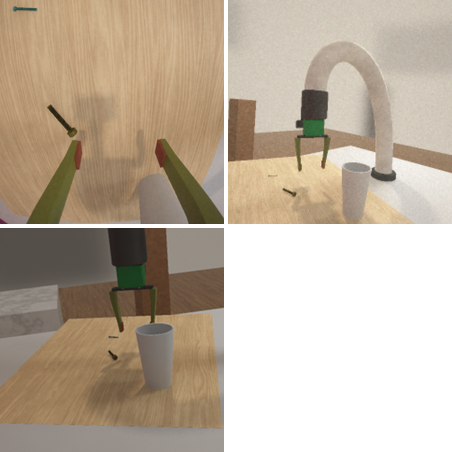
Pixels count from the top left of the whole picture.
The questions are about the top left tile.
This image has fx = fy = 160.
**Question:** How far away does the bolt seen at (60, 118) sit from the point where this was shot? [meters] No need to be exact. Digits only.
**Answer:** 0.17

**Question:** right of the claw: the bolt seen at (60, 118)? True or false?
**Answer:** false

